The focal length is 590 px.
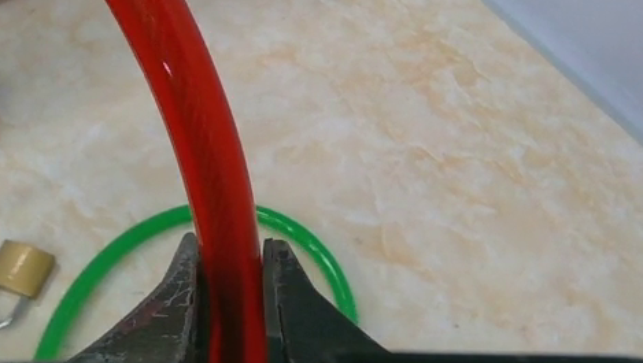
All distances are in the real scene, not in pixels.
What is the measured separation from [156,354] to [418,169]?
0.41 m

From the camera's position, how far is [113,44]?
0.50 metres

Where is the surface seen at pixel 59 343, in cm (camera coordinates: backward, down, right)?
(-35.4, 10.0, -16.2)

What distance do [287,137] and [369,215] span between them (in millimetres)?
92

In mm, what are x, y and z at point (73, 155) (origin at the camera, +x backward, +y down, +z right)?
(-439, -20, -191)

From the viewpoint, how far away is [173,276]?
11.0 centimetres

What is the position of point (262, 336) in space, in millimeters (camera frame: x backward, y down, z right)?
(-86, 22, -9)

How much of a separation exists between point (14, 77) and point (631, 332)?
507 mm

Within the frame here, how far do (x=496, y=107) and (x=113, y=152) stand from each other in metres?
0.32

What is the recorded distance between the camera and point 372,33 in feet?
1.82

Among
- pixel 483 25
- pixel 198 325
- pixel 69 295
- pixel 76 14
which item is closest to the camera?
pixel 198 325

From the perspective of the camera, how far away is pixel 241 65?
511mm

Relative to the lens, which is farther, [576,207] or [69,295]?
[576,207]

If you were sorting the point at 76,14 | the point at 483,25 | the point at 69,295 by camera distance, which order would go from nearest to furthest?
the point at 69,295, the point at 76,14, the point at 483,25

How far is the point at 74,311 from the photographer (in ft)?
1.20

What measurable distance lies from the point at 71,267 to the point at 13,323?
5.1cm

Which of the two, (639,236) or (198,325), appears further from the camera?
(639,236)

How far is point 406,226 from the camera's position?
449 millimetres

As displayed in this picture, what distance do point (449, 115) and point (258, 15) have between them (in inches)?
7.69

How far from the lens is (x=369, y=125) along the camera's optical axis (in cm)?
49.5

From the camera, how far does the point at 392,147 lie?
48.7cm

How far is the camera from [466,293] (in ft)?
1.40
